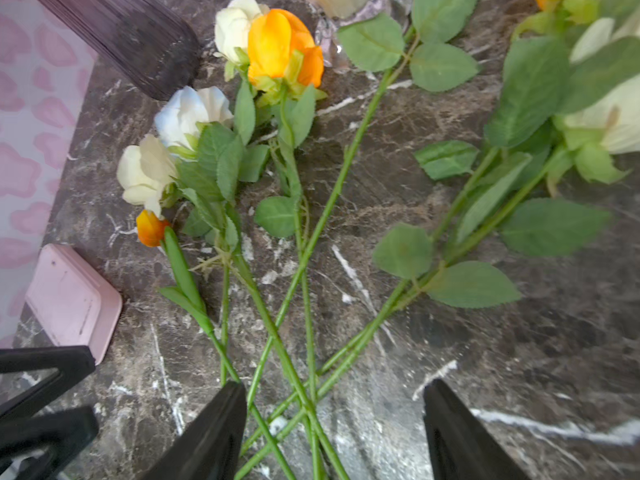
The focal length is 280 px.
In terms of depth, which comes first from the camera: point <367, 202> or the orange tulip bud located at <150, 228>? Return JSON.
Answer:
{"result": "point <367, 202>"}
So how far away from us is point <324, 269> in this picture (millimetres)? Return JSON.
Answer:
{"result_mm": 233}
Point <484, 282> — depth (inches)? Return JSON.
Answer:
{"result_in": 6.8}
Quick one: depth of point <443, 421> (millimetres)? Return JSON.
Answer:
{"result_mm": 78}
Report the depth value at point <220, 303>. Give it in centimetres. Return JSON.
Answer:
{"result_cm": 28.1}
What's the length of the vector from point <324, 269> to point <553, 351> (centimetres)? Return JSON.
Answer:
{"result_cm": 15.7}
